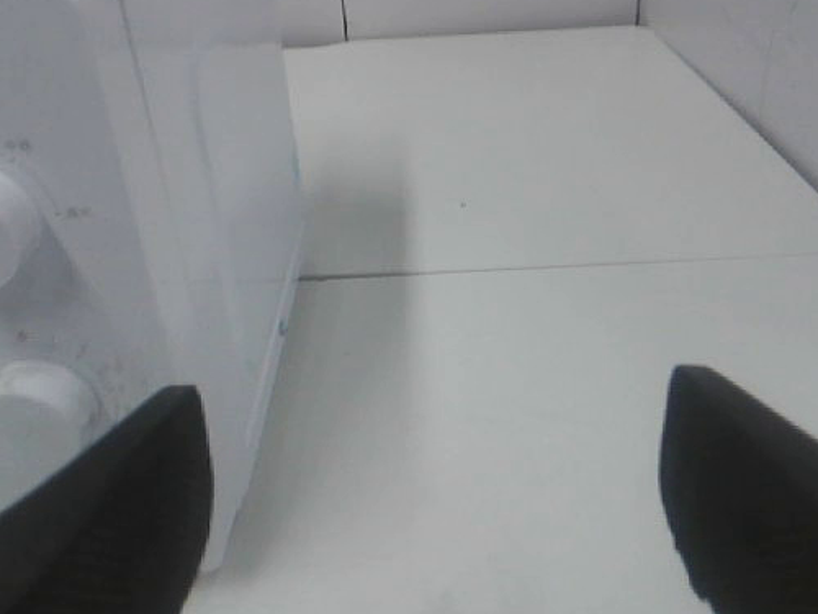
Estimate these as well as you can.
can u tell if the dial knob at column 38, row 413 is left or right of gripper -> Hmm, left.
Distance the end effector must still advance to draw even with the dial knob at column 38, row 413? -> Estimated 12.9 centimetres.
